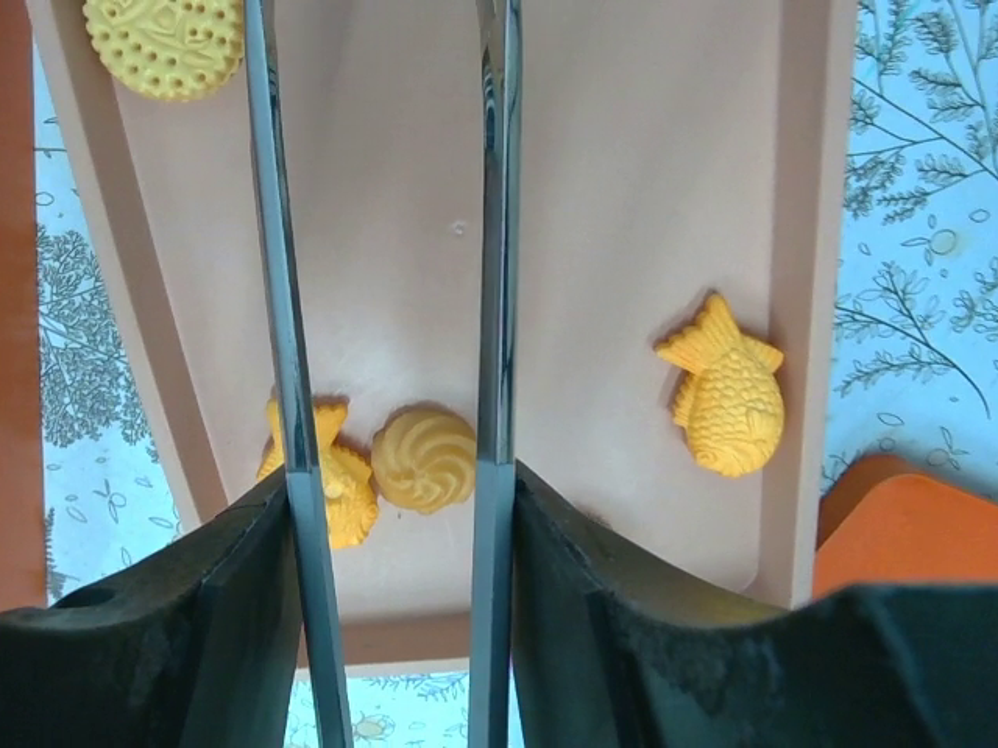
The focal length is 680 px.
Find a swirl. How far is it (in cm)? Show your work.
Location: (426, 440)
Edge pixels: (424, 410), (424, 513)
Size in pixels = 513 - 410 = 103 px
True size ≈ 3.9 cm
Distance from the camera = focal length * true size / size in pixels = 680 * 3.9 / 103 = 25.7 cm
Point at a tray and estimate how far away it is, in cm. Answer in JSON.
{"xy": [688, 89], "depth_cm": 20.9}
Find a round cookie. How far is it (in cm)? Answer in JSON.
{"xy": [169, 42], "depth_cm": 19.5}
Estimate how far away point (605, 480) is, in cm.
25.7
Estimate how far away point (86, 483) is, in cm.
28.3
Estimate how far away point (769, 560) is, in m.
0.261
